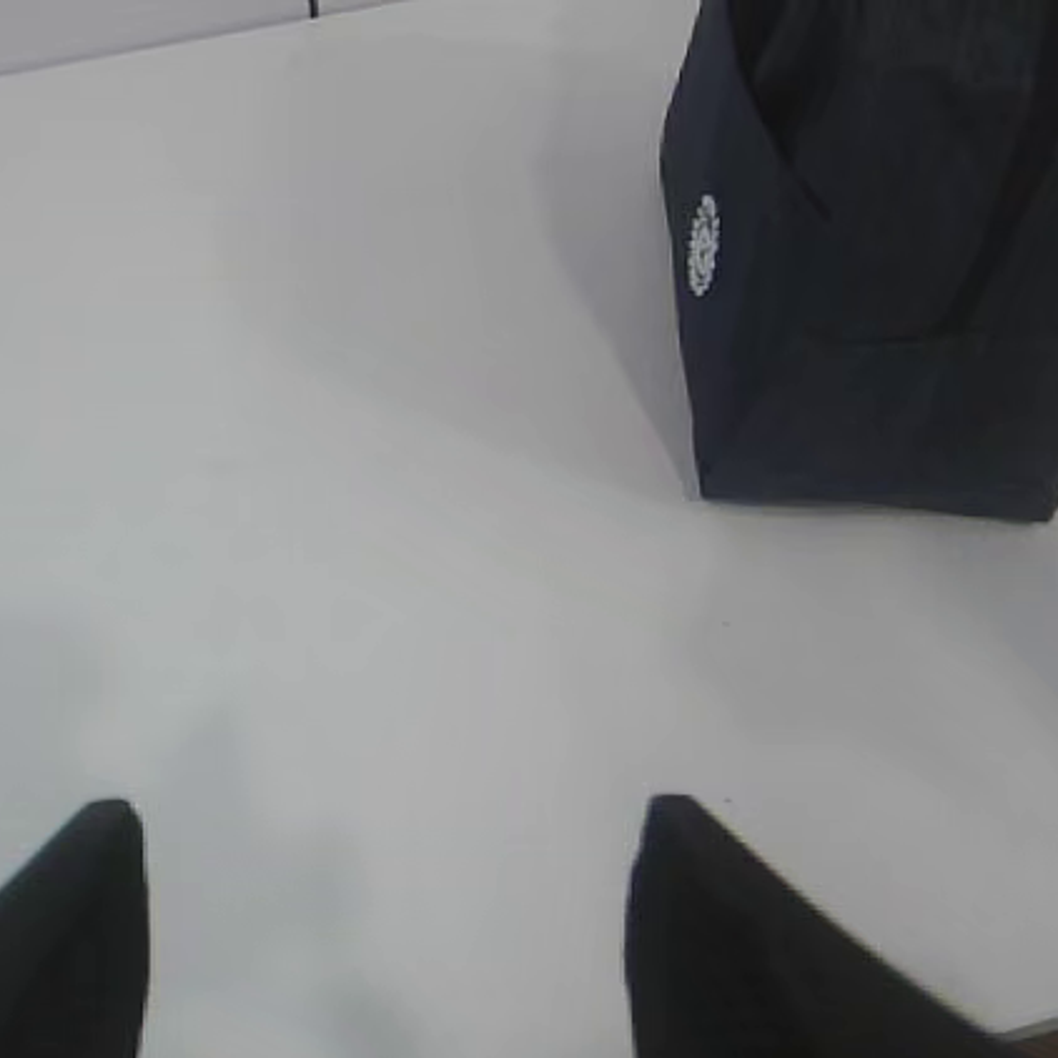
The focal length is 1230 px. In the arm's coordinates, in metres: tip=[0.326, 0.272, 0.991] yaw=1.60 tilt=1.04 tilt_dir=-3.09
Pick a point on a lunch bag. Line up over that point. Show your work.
Lunch bag: pixel (898, 279)
Going straight down, the gripper lands: below the picture
Gap right in the picture ≈ 0.147 m
Gap up in the picture ≈ 0.240 m
Picture right, in the arm's axes = (cos(yaw), sin(yaw)) = (cos(1.60), sin(1.60)) = (-0.029, 1.000)
Picture up, in the arm's axes = (-sin(yaw), cos(yaw)) = (-1.000, -0.029)
Move = gap right × picture right + gap up × picture up = 0.147 × (-0.029, 1.000) + 0.240 × (-1.000, -0.029) = (-0.244, 0.140) m
Target = tip + move = (0.326, 0.272) + (-0.244, 0.140) = (0.082, 0.412) m
Length of the move = √((-0.244)² + 0.140²) = 0.281 m
Lined up already (within 0.02 m)? 0.281 ≥ 0.02, so no
